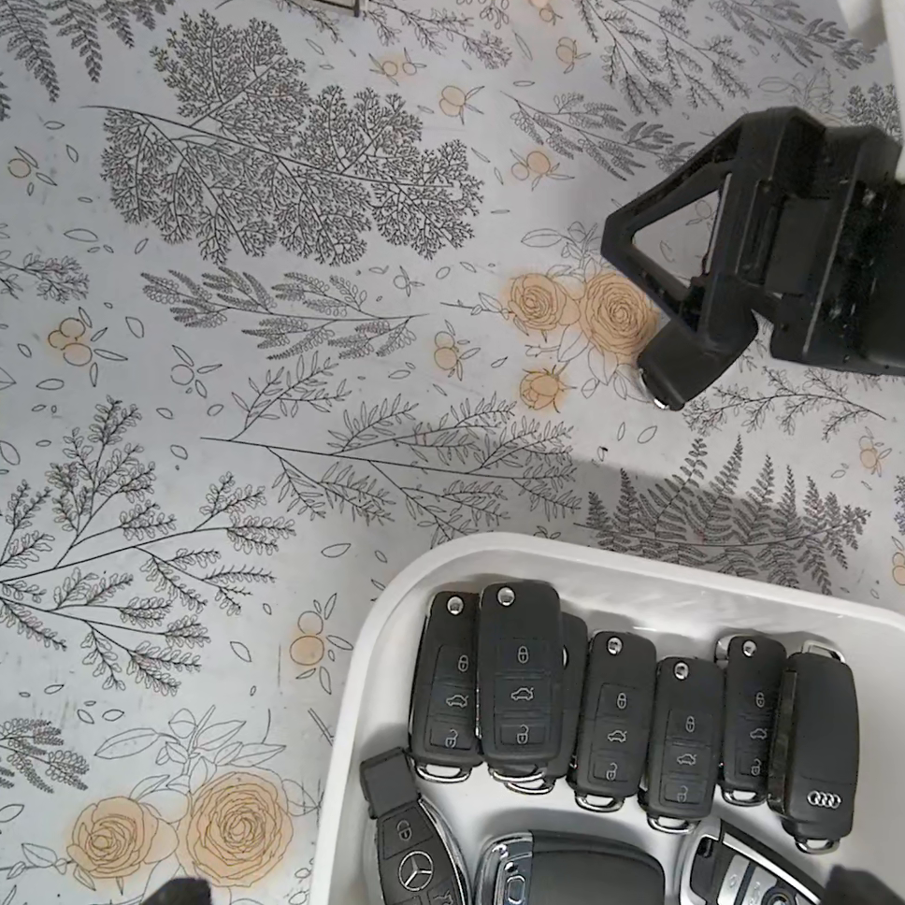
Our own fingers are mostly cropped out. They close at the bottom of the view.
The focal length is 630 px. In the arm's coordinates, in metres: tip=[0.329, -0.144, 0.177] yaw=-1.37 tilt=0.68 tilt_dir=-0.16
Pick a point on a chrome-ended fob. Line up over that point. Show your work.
Chrome-ended fob: pixel (567, 892)
Going straight down, the gripper lands at: (394, 748)
Error right in the picture: about 0.069 m
Error up in the picture: about -0.054 m
Picture right, in the arm's axes = (cos(yaw), sin(yaw)) = (cos(-1.37), sin(-1.37)) = (0.199, -0.980)
Picture up, in the arm's axes = (-sin(yaw), cos(yaw)) = (0.980, 0.199)
Move = error right * picture right + error up * picture up = 0.069 * (0.199, -0.980) + (-0.054) * (0.980, 0.199) = (-0.039, -0.078) m
New position = tip + move = (0.329, -0.144) + (-0.039, -0.078) = (0.290, -0.222) m
Length of the move = sqrt((-0.039)^2 + (-0.078)^2) = 0.087 m
Lined up already (within 0.02 m)? 0.087 >= 0.02, so no
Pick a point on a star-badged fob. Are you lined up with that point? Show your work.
Star-badged fob: pixel (412, 853)
Going straight down, the gripper lands at: (394, 748)
Error right in the picture: about 0.007 m
Error up in the picture: about -0.035 m
Picture right, in the arm's axes = (cos(yaw), sin(yaw)) = (cos(-1.37), sin(-1.37)) = (0.199, -0.980)
Picture up, in the arm's axes = (-sin(yaw), cos(yaw)) = (0.980, 0.199)
Move = error right * picture right + error up * picture up = 0.007 * (0.199, -0.980) + (-0.035) * (0.980, 0.199) = (-0.033, -0.014) m
New position = tip + move = (0.329, -0.144) + (-0.033, -0.014) = (0.296, -0.158) m
Length of the move = sqrt((-0.033)^2 + (-0.014)^2) = 0.036 m
Lined up (within 0.02 m)? 0.036 >= 0.02, so no
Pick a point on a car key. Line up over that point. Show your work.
Car key: pixel (618, 677)
Going straight down, the gripper lands at: (394, 748)
Error right in the picture: about 0.092 m
Error up in the picture: about 0.024 m
Picture right, in the arm's axes = (cos(yaw), sin(yaw)) = (cos(-1.37), sin(-1.37)) = (0.199, -0.980)
Picture up, in the arm's axes = (-sin(yaw), cos(yaw)) = (0.980, 0.199)
Move = error right * picture right + error up * picture up = 0.092 * (0.199, -0.980) + 0.024 * (0.980, 0.199) = (0.042, -0.085) m
New position = tip + move = (0.329, -0.144) + (0.042, -0.085) = (0.371, -0.229) m
Length of the move = sqrt(0.042^2 + (-0.085)^2) = 0.095 m
Lined up already (within 0.02 m)? 0.095 >= 0.02, so no
